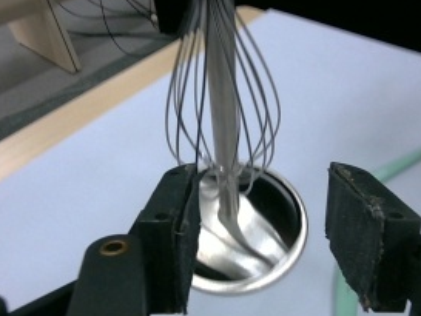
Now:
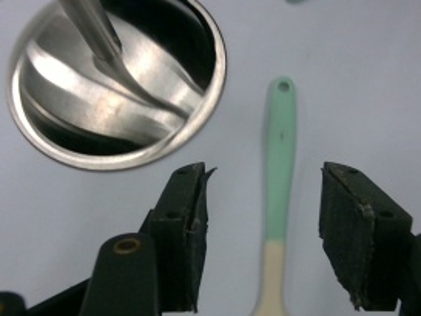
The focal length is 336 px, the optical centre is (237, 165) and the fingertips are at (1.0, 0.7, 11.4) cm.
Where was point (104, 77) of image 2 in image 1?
[219, 227]
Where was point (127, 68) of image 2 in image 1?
[238, 223]
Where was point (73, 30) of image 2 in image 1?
[212, 193]
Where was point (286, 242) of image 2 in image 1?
out of view
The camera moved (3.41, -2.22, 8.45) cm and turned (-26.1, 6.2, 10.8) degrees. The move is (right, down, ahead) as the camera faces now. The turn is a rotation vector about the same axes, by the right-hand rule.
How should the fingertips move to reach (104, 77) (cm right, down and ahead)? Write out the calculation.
In image 1: (219, 227)
Lens distortion: small
Without the rotation = (219, 227) rotated by (26.1, -6.2, -10.8) degrees = (179, 78)
Parallax in x = 179 − 104 = 75 px
Pixels from centre = 179 − 237 = -58 px
Depth = (focal length × move right − pixels from centre × move ahead) ÷ parallax = (336 × 3.41 − (-58) × 8.45) ÷ 75 = (1145.76 − (-490.1)) ÷ 75 = 1635.86 ÷ 75 = 21.8 cm
Right of the camera = (x − centre x) × depth ÷ focal length = (104 − 237) × 21.8 ÷ 336 = -8.6 cm
Down from the camera = (y − centre y) × depth ÷ focal length = (77 − 165) × 21.8 ÷ 336 = -5.7 cm
Offset = (right, down, depth) − fingertips = (-8.6, -5.7, 21.8) − (1.0, 0.7, 11.4) = (-9.6, -6.4, 10.4) cm
Would closing now pinch that exact spot? no
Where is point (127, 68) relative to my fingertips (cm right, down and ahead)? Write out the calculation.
In image 1: (238, 223)
Lens distortion: small
Without the rotation = (238, 223) rotated by (26.1, -6.2, -10.8) degrees = (197, 70)
Parallax in x = 197 − 127 = 70 px
Pixels from centre = 197 − 237 = -40 px
Depth = (focal length × move right − pixels from centre × move ahead) ÷ parallax = (336 × 3.41 − (-40) × 8.45) ÷ 70 = (1145.76 − (-338)) ÷ 70 = 1483.76 ÷ 70 = 21.2 cm
Right of the camera = (x − centre x) × depth ÷ focal length = (127 − 237) × 21.2 ÷ 336 = -6.9 cm
Down from the camera = (y − centre y) × depth ÷ focal length = (68 − 165) × 21.2 ÷ 336 = -6.1 cm
Offset = (right, down, depth) − fingertips = (-6.9, -6.1, 21.2) − (1.0, 0.7, 11.4) = (-7.9, -6.8, 9.8) cm
Would closing now pinch that exact spot? no
